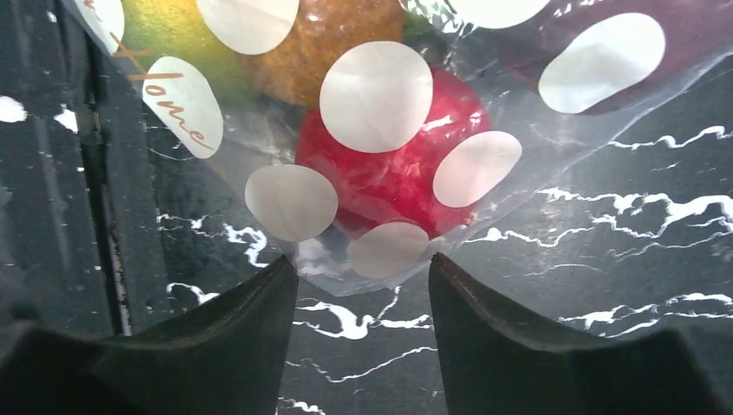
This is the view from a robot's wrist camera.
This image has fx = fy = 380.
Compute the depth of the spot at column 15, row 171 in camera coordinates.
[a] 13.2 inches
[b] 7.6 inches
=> b
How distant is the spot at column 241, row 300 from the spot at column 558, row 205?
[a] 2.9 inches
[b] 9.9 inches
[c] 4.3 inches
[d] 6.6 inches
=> d
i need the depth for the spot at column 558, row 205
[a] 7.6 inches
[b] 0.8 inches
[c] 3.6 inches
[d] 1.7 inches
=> a
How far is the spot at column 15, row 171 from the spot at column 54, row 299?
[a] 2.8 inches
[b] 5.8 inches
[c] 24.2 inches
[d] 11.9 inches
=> a
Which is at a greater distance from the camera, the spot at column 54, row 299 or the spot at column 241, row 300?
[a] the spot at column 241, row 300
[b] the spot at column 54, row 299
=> b
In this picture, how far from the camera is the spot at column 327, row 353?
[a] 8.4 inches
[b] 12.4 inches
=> a
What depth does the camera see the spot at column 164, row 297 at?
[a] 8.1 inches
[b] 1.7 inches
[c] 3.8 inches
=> a
